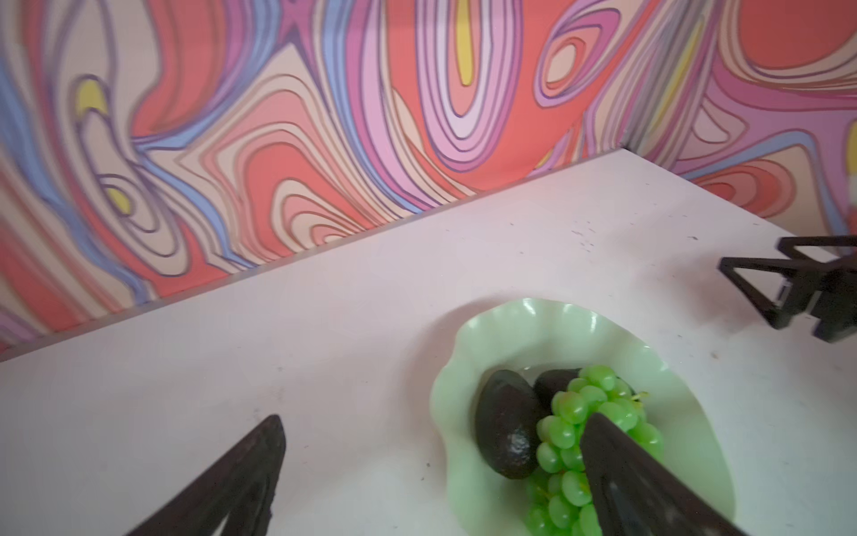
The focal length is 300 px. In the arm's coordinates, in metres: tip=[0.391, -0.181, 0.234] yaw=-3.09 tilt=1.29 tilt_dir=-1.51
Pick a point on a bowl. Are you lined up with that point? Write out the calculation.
Bowl: at (534, 336)
Spot straight below the gripper: below the image
Offset right in the image ≈ 0.116 m
Offset up in the image ≈ 0.156 m
Image right, in the arm's axes = (cos(yaw), sin(yaw)) = (cos(-3.09), sin(-3.09)) = (-0.999, -0.052)
Image up, in the arm's axes = (-sin(yaw), cos(yaw)) = (0.052, -0.999)
Move = offset right × image right + offset up × image up = 0.116 × (-0.999, -0.052) + 0.156 × (0.052, -0.999) = (-0.108, -0.162) m
New position = tip + move = (0.391, -0.181) + (-0.108, -0.162) = (0.283, -0.343) m
Length of the move = √((-0.108)² + (-0.162)²) = 0.195 m
Lined up (within 0.02 m)? 0.195 ≥ 0.02, so no
